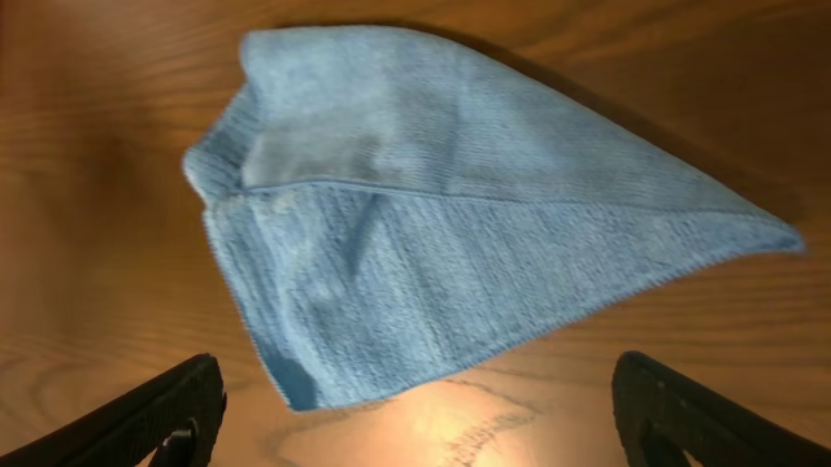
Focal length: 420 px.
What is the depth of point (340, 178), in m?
0.219
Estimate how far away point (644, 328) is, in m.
0.197
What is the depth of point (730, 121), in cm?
18.4
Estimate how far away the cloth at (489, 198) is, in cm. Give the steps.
Real size ~ 16.7 cm
Endpoints: (431, 35), (539, 335)
Apparent size = sqrt((539 - 431)**2 + (335 - 35)**2) = 319 px
Distance = focal length * real size / apparent size = 420 * 16.7 / 319 = 22.0 cm
